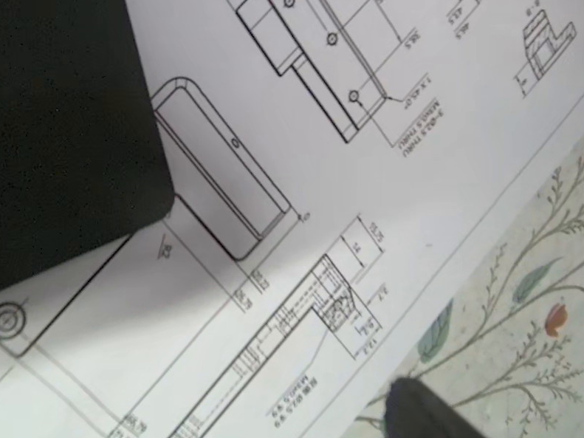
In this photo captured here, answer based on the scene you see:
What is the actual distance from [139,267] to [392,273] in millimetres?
80

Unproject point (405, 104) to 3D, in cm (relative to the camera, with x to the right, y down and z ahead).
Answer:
(3.0, -3.1, 15.0)

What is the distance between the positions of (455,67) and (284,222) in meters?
0.067

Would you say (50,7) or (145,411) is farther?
(145,411)

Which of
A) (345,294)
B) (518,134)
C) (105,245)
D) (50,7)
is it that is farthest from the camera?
(518,134)

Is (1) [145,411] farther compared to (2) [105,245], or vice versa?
(1) [145,411]

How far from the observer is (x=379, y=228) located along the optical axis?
15.9cm

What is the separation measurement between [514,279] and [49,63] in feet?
0.555

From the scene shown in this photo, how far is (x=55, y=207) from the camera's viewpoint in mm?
101

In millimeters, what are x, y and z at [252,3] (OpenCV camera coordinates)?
(-9, -48, 115)

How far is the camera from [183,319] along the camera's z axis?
0.131m

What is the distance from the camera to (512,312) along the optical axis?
0.205m

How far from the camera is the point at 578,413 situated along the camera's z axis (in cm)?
24.5

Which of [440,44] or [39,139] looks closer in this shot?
[39,139]

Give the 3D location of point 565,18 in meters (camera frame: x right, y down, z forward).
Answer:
(0.083, -0.061, 0.177)

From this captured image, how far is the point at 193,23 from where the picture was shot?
10.8 centimetres

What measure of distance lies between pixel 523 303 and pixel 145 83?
158 millimetres

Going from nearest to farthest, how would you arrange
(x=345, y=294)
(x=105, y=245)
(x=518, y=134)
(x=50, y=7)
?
(x=50, y=7)
(x=105, y=245)
(x=345, y=294)
(x=518, y=134)

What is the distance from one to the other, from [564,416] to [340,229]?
14.0cm

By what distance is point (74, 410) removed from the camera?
4.77 inches

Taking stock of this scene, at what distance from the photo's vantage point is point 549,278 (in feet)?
0.692

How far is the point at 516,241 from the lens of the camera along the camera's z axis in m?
0.195

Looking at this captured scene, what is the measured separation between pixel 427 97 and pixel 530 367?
0.369ft
